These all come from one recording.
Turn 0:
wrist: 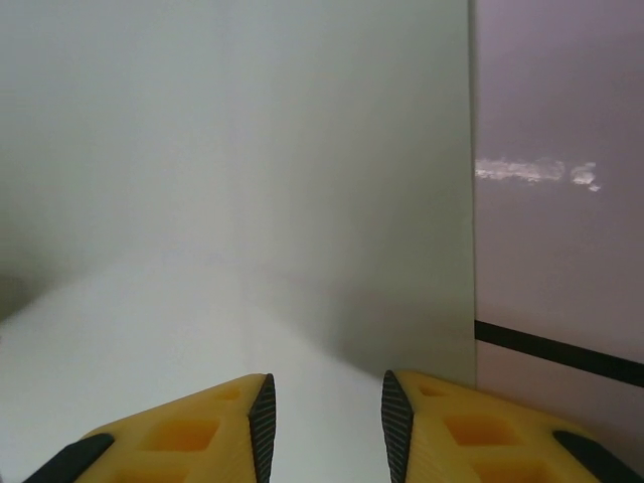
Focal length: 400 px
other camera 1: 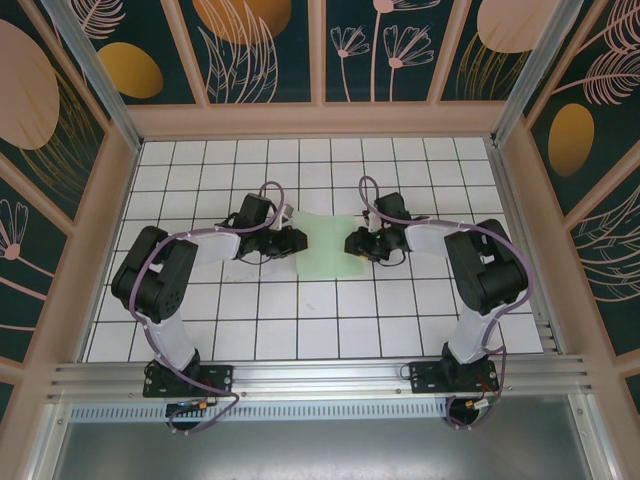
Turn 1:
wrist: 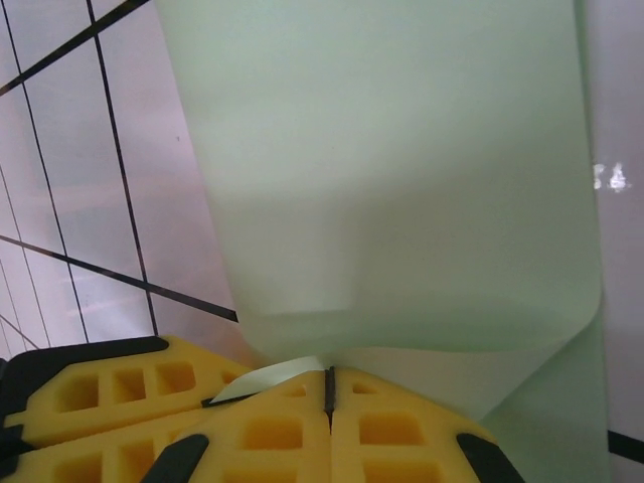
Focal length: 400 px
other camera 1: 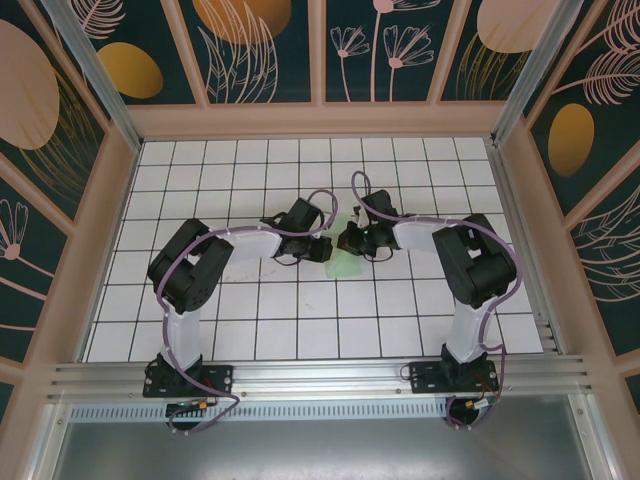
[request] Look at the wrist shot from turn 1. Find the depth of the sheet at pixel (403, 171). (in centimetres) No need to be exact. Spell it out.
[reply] eight centimetres
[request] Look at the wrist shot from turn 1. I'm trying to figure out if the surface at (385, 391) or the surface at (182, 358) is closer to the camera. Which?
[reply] the surface at (385, 391)
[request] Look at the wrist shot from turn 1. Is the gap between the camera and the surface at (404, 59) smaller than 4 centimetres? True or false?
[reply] false
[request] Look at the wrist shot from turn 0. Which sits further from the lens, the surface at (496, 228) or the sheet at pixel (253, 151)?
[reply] the sheet at pixel (253, 151)
